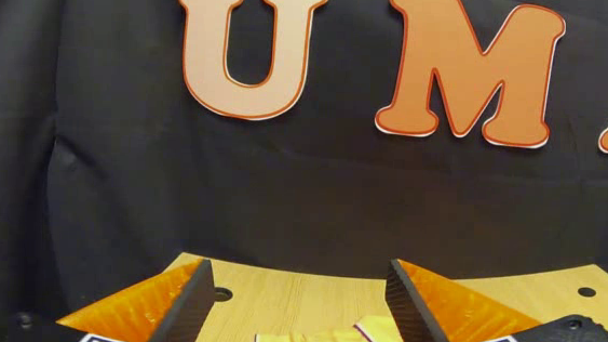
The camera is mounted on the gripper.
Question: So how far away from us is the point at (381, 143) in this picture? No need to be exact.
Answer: 68 cm

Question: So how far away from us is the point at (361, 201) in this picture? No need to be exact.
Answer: 73 cm

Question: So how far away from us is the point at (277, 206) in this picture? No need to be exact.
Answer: 77 cm

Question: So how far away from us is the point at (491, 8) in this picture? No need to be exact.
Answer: 54 cm

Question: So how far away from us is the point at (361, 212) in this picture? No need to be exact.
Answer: 74 cm

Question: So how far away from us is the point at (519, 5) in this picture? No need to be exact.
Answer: 52 cm

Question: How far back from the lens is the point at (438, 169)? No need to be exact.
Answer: 68 cm

